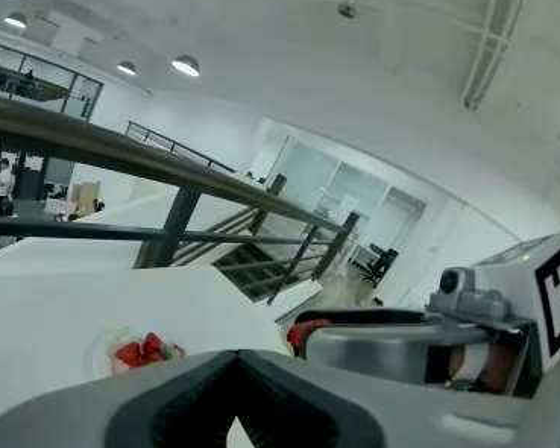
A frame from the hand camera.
- What is the depth value of the plate at (105,356)? A rough figure will do.
- Approximately 0.2 metres.
- Taking pixel (273,76) as the closer one, how much farther is pixel (324,205)? A rough figure will do.
- Approximately 1.5 metres.
- Report the depth value at pixel (334,119). A rough figure will do.
- Approximately 3.7 metres.
- From the camera, how far is pixel (392,50)? A rough figure will do.
- Approximately 2.9 metres.
- is pixel (141,135) behind pixel (402,280) depth-wise
Return a boolean.
- True
- Compute the depth of pixel (72,61) in camera coordinates. A rough figure will do.
- Approximately 3.7 metres.
